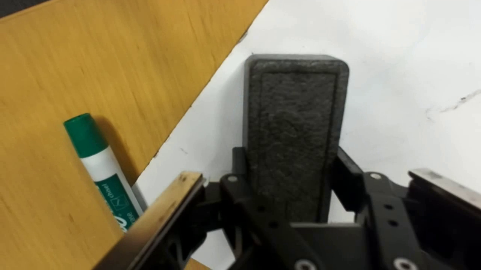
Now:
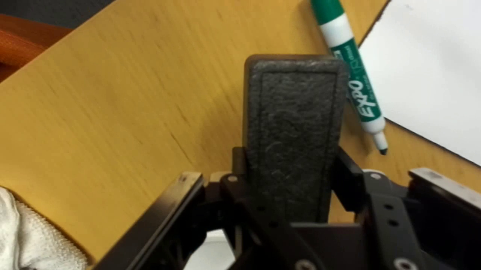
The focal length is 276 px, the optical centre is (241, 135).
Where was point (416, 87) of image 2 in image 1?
hidden
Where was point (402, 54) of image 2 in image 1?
hidden
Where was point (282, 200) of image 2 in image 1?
moved
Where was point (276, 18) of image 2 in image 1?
[47, 124]
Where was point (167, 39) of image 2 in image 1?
out of view
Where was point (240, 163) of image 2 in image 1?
on the gripper
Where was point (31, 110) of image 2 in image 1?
out of view
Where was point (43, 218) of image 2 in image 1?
out of view
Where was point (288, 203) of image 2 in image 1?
moved
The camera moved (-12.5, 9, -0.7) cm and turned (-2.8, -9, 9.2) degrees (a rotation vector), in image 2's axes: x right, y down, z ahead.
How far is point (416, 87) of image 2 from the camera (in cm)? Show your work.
Match in image 1: hidden, so can't triangulate
Depth by eye: about 21.6 cm
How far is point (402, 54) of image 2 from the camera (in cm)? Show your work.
Match in image 1: hidden, so can't triangulate
Depth by eye: about 20.7 cm
